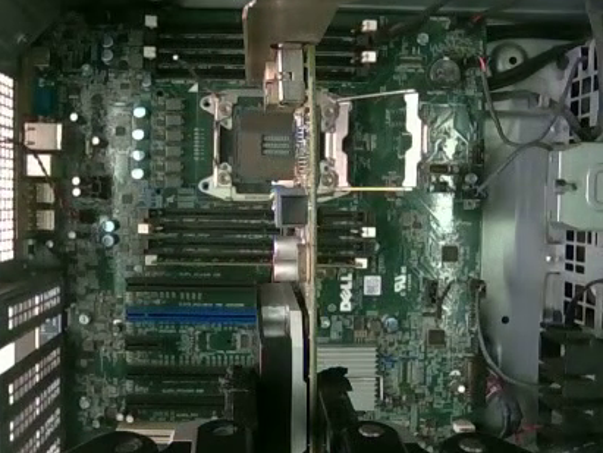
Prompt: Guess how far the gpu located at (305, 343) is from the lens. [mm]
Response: 146

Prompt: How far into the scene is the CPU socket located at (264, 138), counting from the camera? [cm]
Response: 39.2

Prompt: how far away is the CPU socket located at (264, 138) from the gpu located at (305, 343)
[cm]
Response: 26.3

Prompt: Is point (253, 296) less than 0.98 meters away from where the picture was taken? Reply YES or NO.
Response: YES.

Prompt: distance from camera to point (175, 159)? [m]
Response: 0.386

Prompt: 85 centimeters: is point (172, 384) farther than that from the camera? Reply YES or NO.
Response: NO.

